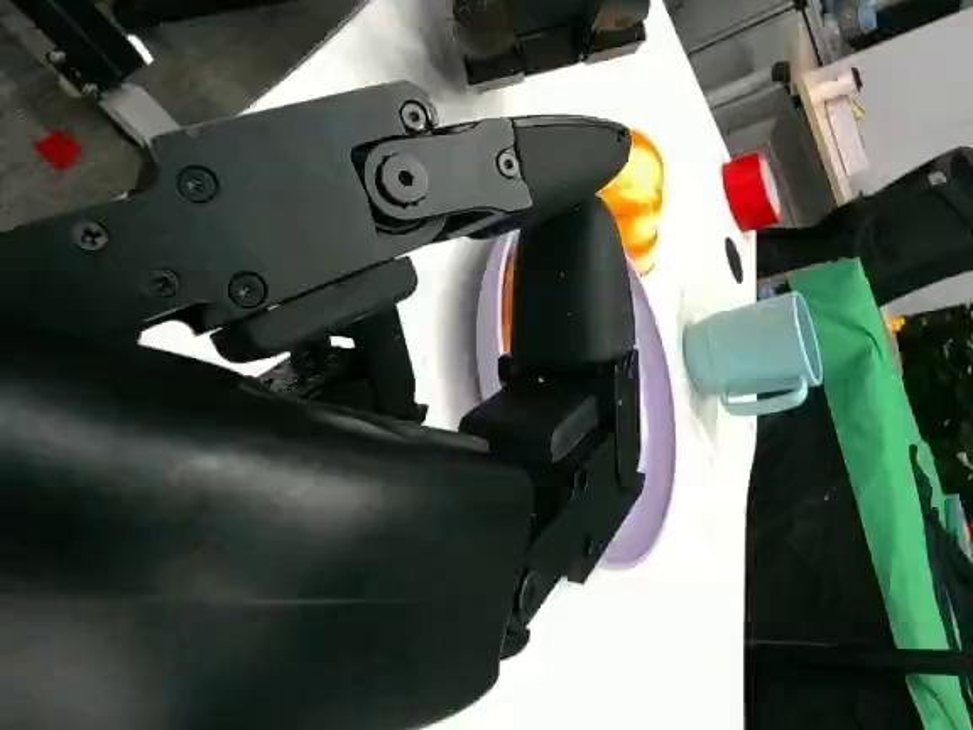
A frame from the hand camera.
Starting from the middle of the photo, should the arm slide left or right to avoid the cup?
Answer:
left
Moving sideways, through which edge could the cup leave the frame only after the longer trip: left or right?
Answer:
left
